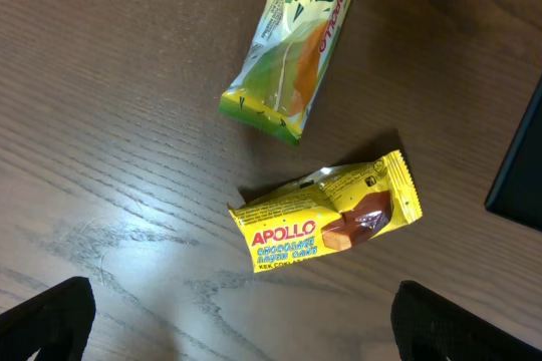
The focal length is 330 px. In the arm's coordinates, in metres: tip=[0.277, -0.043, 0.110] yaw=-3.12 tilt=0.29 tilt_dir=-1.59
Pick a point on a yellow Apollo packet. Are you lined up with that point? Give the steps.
Yellow Apollo packet: at (350, 202)
Spot straight below the gripper: (237, 211)
Offset right in the image ≈ 0.067 m
Offset up in the image ≈ 0.006 m
Image right, in the arm's axes = (cos(yaw), sin(yaw)) = (cos(-3.12), sin(-3.12)) = (-1.000, -0.022)
Image up, in the arm's axes = (-sin(yaw), cos(yaw)) = (0.022, -1.000)
Move = offset right · image right + offset up · image up = 0.067 · (-1.000, -0.022) + 0.006 · (0.022, -1.000) = (-0.067, -0.007) m
New position = tip + move = (0.277, -0.043) + (-0.067, -0.007) = (0.210, -0.050) m
Distance to move = √((-0.067)² + (-0.007)²) = 0.067 m
Lined up (within 0.02 m)? 0.067 ≥ 0.02, so no
